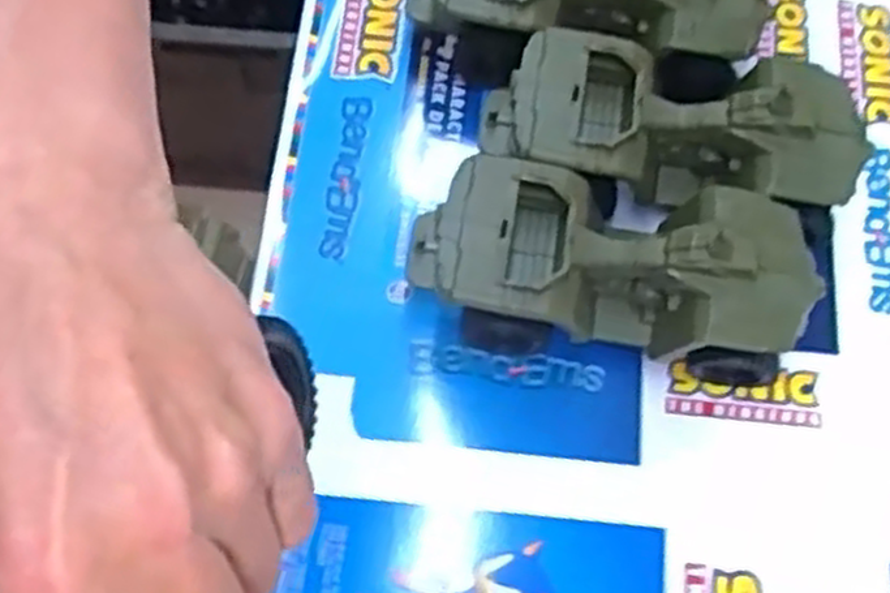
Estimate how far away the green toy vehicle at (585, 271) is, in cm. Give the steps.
Opposite edges: (412, 234), (824, 293)
Actual size ≈ 20.5 cm
Apparent size = √((824 − 412)² + (293 − 234)²) = 416 px
Focal length ≈ 1000 px
Depth = focal length × actual size ÷ apparent size = 1000 × 20.5 ÷ 416 = 49.3 cm
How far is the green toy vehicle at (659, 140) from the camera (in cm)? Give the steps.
Opposite edges: (486, 100), (869, 150)
Actual size ≈ 20.0 cm
Apparent size = √((869 − 486)² + (150 − 100)²) = 386 px
Depth = focal length × actual size ÷ apparent size = 1000 × 20.0 ÷ 386 = 51.8 cm
